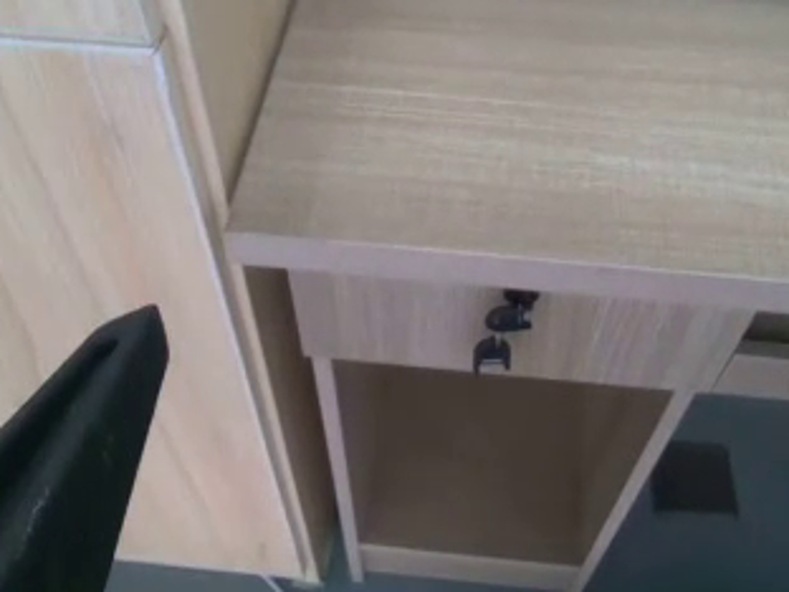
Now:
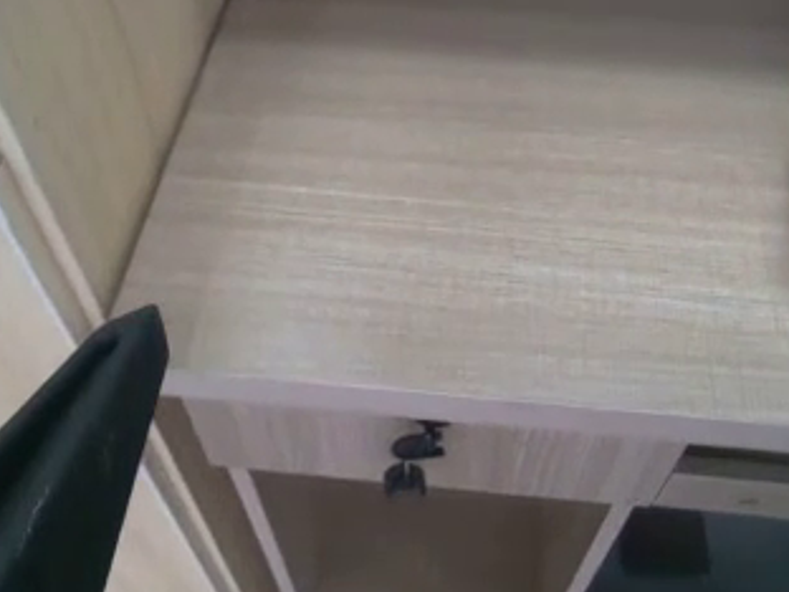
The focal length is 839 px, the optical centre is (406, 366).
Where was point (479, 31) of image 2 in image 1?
out of view
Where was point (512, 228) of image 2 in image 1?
[590, 126]
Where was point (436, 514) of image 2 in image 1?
[480, 449]
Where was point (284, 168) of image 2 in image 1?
[380, 74]
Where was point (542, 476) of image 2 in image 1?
[612, 361]
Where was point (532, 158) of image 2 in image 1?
[605, 67]
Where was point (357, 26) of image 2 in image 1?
out of view
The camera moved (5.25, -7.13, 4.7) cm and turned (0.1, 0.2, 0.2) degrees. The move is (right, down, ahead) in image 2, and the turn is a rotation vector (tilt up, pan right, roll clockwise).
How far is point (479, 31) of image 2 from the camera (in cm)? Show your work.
Match in image 1: out of view, so can't triangulate
Estimated depth ≈ 57.5 cm
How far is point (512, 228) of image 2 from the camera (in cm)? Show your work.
Match in image 1: (590, 126)
Lens distortion: small
Without the rotation = (590, 126) rotated by (-0.1, -0.2, -0.2) degrees = (586, 127)
Disparity in y = 127 − 228 = -101 px
Pixels from centre = 127 − 366 = -239 px
Depth = (focal length × move down − pixels from centre × move ahead) ÷ disparity = (839 × (-7.13) − (-239) × 4.7) ÷ (-101) = (-5982.07 − (-1123.3)) ÷ (-101) = -4858.77 ÷ (-101) = 48.1 cm
